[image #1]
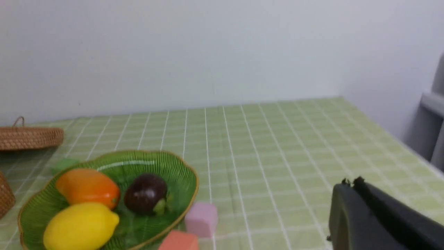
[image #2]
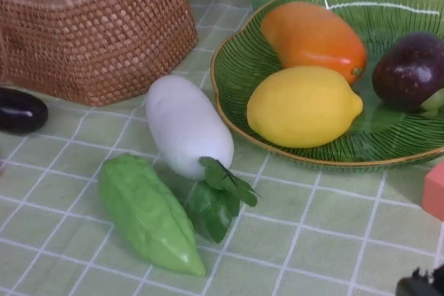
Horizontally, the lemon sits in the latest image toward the right.
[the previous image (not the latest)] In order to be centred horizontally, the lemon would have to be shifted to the right.
